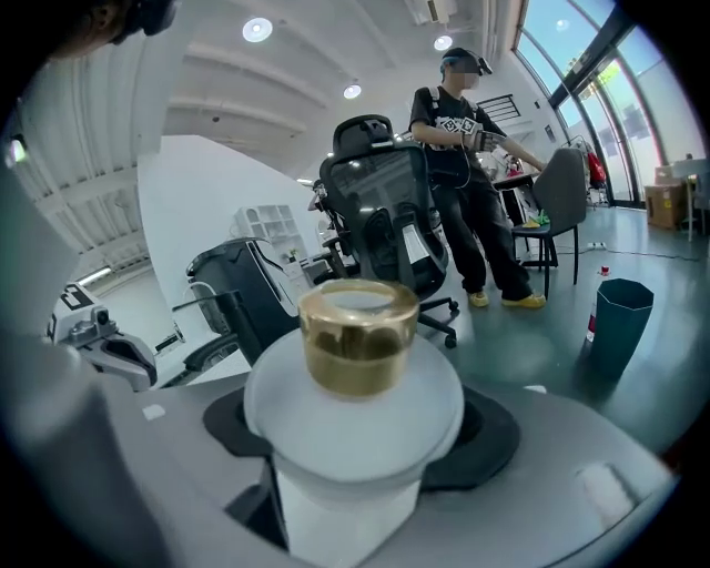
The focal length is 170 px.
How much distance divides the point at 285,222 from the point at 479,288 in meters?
2.925

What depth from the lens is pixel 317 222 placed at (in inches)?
142.70

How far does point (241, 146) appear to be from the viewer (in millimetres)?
3901

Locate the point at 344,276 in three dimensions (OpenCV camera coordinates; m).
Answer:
(-0.059, -0.039, 0.897)

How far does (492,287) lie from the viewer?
1.056 meters

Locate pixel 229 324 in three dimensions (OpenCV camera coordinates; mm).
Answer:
(-186, 60, 208)

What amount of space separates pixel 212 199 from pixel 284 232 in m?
1.265

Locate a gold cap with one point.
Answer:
(358, 334)

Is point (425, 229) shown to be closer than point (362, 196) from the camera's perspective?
No

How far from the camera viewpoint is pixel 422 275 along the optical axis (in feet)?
2.325

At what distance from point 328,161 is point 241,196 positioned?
2.652 metres

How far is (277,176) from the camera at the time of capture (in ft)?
9.500

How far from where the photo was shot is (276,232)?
8.335ft

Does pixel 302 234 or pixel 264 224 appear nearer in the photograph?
pixel 264 224

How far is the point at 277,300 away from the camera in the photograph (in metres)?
1.279

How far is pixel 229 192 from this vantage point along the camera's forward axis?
2.080 m

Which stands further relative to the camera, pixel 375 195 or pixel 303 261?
pixel 303 261

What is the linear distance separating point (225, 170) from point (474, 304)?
3738 millimetres
